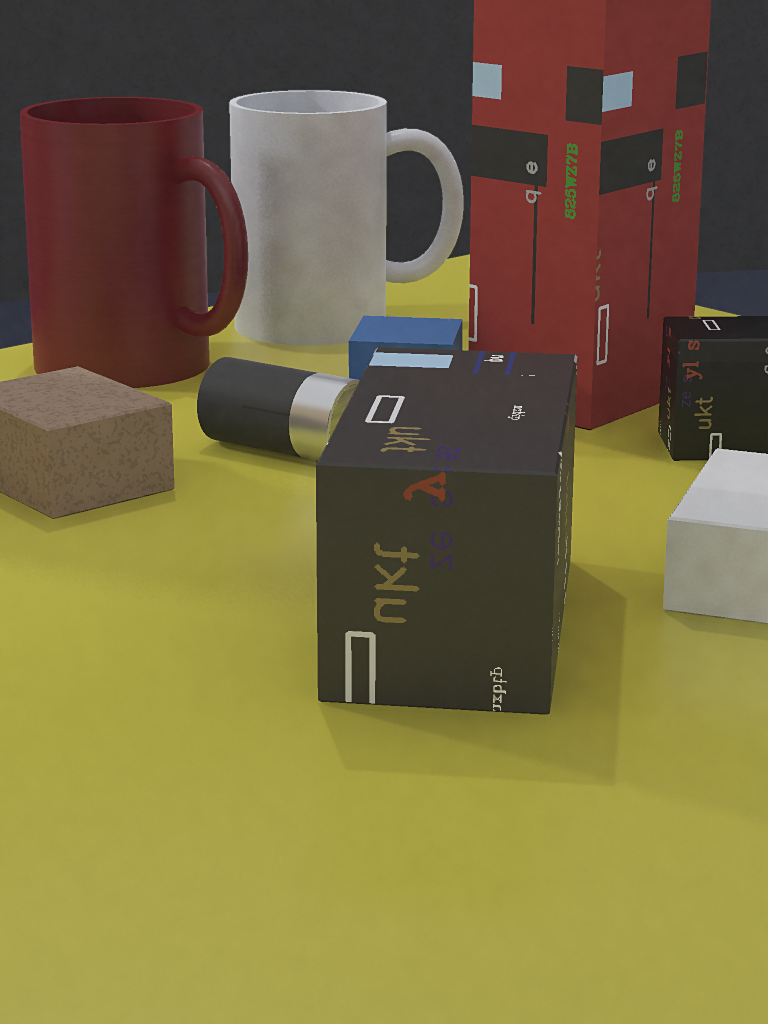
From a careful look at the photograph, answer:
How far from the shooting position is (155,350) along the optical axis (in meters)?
0.893

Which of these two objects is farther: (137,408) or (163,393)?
(163,393)

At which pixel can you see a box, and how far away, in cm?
(82,442), 73.7 cm

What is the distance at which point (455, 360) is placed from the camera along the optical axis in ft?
2.194

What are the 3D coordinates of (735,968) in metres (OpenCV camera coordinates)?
(0.078, 0.101, 0.463)

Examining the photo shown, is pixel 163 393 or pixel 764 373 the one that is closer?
pixel 764 373

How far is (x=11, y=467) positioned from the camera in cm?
75.3

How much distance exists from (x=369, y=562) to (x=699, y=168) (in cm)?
34.5

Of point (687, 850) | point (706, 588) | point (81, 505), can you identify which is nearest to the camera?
point (687, 850)

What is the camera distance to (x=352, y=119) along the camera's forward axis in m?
0.933

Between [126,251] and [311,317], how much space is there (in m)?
0.113

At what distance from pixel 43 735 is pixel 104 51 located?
302.5 centimetres

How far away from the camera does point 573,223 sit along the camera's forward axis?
817 millimetres

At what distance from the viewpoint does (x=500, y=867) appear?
506mm

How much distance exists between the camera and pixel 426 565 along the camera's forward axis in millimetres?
576

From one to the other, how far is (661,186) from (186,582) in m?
0.280

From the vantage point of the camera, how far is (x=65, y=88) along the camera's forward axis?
3470 millimetres

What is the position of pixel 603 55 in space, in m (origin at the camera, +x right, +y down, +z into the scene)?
(0.082, -0.171, 0.789)
